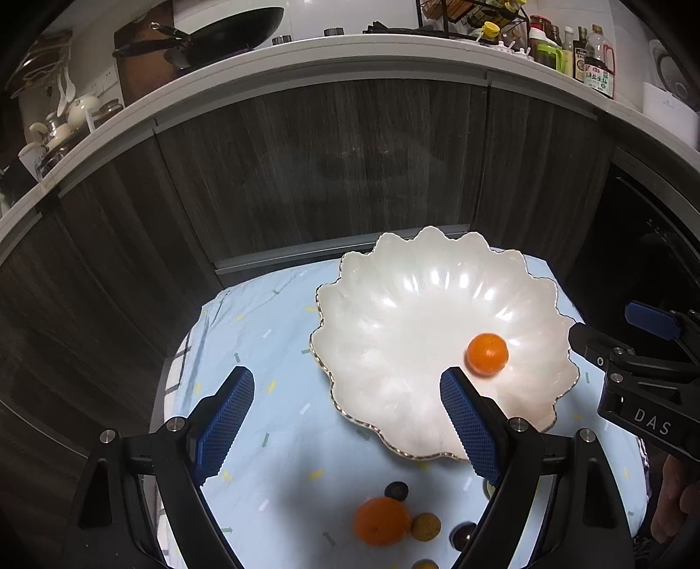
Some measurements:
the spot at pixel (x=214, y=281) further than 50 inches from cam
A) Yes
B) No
B
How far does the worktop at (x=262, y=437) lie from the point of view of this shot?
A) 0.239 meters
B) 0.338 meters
A
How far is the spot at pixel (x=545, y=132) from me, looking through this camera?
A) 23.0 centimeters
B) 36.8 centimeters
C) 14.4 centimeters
B
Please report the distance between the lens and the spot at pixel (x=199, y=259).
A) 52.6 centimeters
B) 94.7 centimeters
A
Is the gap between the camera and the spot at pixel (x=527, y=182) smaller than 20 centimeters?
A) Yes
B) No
B
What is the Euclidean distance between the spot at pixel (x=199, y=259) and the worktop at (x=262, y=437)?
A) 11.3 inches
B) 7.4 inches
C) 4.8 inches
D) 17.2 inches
D
